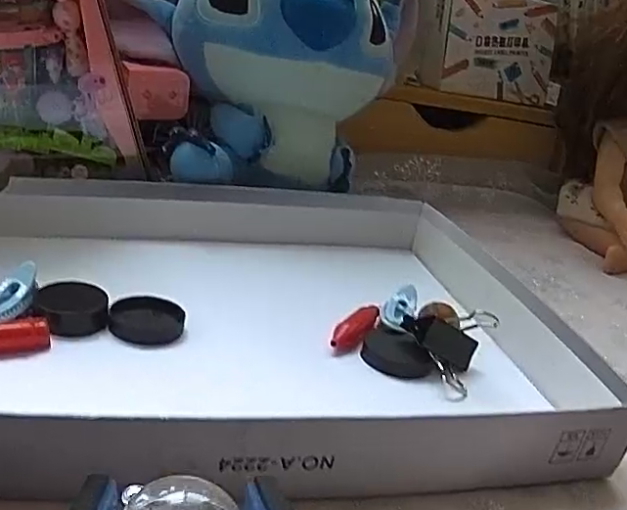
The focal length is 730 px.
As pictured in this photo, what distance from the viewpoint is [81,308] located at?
299 millimetres

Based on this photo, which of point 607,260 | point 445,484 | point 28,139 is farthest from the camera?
point 607,260

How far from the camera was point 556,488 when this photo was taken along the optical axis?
0.876ft

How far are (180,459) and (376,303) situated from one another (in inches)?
7.70

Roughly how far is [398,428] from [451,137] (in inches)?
16.97

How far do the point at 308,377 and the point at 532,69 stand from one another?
1.479ft

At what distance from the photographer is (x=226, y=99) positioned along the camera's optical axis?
0.457m

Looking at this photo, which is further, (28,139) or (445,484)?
(28,139)

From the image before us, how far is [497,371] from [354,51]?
22.1 cm

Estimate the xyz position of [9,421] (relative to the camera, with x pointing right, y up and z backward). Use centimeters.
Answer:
(-8.5, -4.6, -18.9)

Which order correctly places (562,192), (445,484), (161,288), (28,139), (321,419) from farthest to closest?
(562,192) → (28,139) → (161,288) → (445,484) → (321,419)

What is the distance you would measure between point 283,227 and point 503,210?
0.733ft

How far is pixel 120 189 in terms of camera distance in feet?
1.331

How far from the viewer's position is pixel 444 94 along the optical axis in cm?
61.3

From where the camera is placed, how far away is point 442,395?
314 millimetres

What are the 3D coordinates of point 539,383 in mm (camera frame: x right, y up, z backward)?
(110, -59, -336)

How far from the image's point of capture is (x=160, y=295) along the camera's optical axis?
0.353m

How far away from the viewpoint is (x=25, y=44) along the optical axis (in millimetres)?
391

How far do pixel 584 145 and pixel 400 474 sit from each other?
1.520ft

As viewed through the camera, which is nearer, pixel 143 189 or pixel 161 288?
pixel 161 288

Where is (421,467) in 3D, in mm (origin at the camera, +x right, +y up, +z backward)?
(38, -71, -240)

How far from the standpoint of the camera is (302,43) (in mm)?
433

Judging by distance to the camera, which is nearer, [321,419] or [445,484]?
[321,419]
